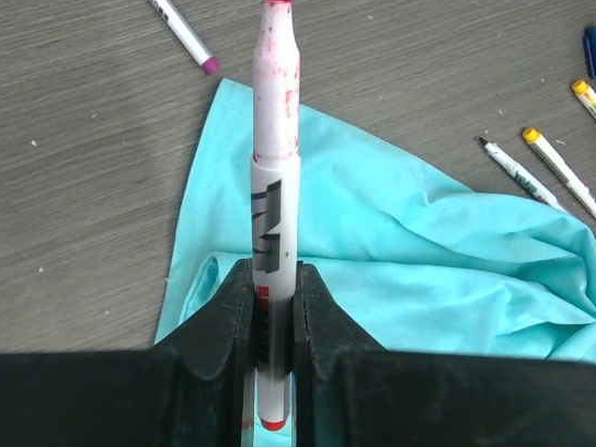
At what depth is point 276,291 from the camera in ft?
0.356

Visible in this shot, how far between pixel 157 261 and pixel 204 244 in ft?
0.104

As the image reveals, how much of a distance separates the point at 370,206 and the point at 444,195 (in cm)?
5.2

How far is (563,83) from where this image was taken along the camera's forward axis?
0.368 meters

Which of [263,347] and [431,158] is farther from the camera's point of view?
[431,158]

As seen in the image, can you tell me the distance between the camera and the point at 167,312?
290 millimetres

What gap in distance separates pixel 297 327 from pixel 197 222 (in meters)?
0.200

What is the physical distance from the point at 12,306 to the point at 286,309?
8.86 inches

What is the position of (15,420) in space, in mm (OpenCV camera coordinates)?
(-19, 13, 31)

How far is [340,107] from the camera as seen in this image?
1.031 ft

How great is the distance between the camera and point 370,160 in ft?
0.974

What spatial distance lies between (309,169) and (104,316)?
0.153 meters

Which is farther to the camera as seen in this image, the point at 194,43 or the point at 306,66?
the point at 306,66

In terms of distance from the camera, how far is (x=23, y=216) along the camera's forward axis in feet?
0.860

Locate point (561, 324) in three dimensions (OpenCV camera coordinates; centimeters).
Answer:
(18.6, 7.2, 34.2)

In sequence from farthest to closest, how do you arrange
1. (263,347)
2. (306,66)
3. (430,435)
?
(306,66), (263,347), (430,435)

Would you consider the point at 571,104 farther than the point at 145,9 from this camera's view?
Yes

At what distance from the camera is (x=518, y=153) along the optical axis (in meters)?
0.363

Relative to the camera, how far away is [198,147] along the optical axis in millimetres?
277

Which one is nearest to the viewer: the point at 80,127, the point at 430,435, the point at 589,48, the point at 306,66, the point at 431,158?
the point at 430,435

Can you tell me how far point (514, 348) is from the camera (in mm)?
339

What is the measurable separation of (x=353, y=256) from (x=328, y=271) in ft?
0.096

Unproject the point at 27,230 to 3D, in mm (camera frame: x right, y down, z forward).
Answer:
(-155, 4, 263)
